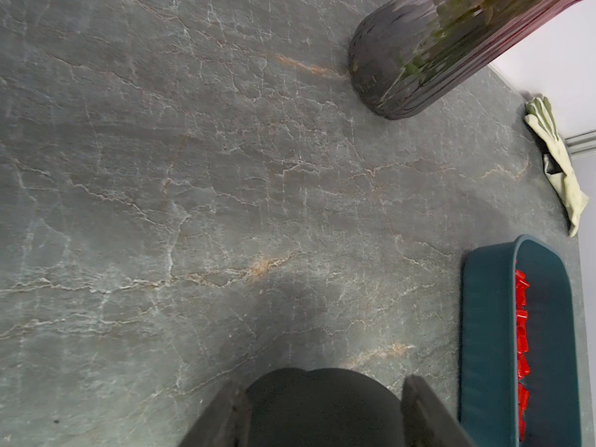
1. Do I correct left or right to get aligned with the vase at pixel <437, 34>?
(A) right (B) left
(A) right
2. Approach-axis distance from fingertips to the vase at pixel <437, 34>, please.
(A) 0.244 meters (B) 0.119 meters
(A) 0.244 meters
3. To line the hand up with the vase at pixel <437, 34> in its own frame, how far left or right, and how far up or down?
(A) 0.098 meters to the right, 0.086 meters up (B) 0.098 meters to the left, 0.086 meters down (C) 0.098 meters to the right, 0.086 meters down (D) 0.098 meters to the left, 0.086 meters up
(A) 0.098 meters to the right, 0.086 meters up
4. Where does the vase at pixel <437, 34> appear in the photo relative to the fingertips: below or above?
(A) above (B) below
(A) above
